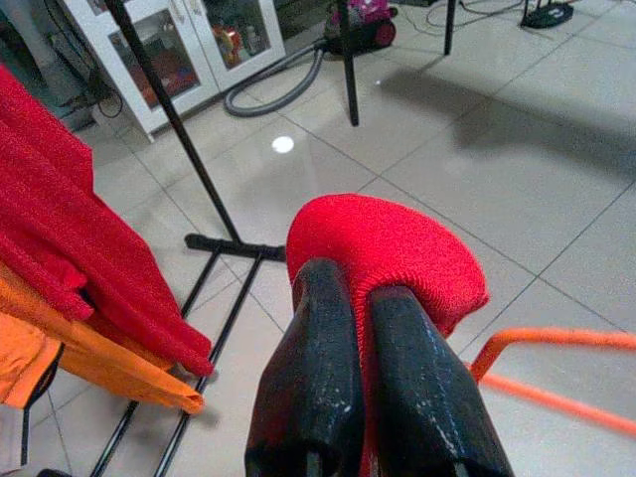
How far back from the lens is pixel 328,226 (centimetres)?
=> 10.8
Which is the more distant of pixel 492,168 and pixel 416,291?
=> pixel 492,168
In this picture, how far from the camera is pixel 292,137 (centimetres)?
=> 127.9
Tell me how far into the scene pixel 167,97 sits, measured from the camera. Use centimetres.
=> 72.0
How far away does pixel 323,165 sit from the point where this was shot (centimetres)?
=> 118.5
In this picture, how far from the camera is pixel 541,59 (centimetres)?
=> 129.9
